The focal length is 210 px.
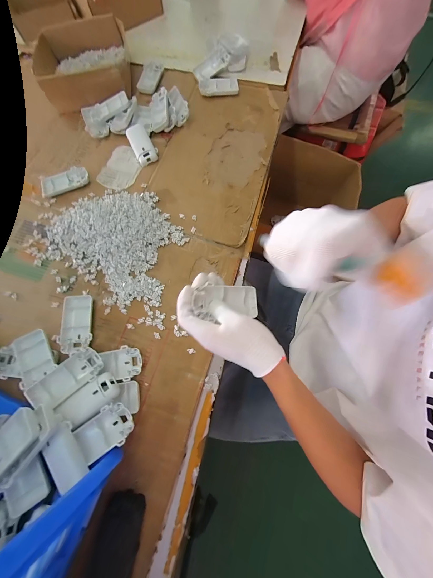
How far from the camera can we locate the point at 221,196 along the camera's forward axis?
42.0 centimetres

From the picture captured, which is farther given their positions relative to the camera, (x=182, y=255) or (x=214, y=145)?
(x=214, y=145)

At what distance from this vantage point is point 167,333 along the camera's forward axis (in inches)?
13.96

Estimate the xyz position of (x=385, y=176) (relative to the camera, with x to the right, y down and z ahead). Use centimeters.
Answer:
(125.1, -83.1, 153.0)

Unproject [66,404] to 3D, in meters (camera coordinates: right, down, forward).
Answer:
(-0.211, 0.162, 0.290)

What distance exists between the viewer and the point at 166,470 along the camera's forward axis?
0.968ft

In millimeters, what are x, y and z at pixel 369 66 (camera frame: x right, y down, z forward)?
(416, -601, 560)

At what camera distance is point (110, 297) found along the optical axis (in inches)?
14.55

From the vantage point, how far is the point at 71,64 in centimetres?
53.4

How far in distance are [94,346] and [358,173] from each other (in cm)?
85.4

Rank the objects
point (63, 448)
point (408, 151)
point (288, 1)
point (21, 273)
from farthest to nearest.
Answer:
point (408, 151), point (288, 1), point (21, 273), point (63, 448)

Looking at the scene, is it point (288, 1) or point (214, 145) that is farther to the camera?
point (288, 1)

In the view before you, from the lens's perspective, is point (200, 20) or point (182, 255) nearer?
point (182, 255)

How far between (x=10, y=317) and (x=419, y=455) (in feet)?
2.011

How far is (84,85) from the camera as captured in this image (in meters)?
0.465

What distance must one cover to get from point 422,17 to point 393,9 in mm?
74

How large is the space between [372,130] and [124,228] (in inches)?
34.25

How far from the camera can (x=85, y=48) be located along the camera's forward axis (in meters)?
0.534

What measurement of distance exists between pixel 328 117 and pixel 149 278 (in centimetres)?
79.3

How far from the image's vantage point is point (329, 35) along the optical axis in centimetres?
54.9

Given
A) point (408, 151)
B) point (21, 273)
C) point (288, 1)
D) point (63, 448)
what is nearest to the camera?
point (63, 448)

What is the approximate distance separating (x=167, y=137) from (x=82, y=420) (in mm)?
561

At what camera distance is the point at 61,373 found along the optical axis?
1.017ft
